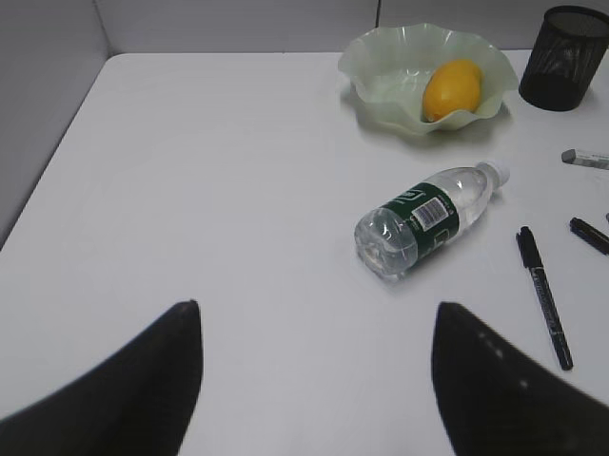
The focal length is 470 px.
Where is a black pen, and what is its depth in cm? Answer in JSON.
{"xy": [527, 246], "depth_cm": 43.9}
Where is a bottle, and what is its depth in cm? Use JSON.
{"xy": [398, 233], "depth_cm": 39.4}
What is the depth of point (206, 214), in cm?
47.7
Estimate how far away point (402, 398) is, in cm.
35.1
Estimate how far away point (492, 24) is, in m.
0.677
